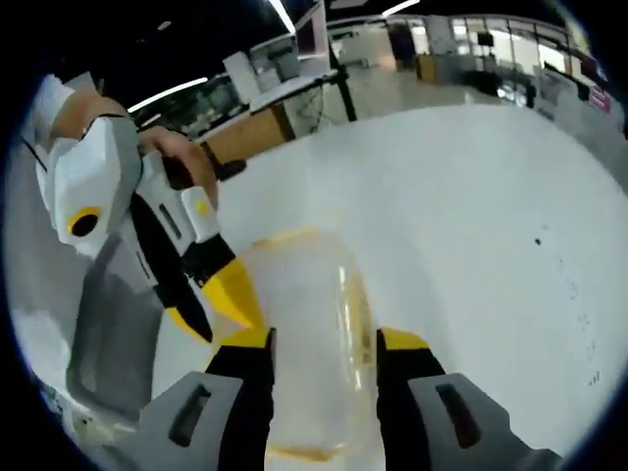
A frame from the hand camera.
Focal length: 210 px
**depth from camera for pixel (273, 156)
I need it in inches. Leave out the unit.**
20

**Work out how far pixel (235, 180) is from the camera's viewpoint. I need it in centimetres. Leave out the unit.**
50

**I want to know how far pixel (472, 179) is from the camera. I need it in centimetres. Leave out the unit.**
25

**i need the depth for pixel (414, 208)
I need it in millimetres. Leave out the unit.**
249

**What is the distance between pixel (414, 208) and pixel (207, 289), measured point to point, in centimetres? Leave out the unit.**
25

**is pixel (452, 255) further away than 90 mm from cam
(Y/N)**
Y

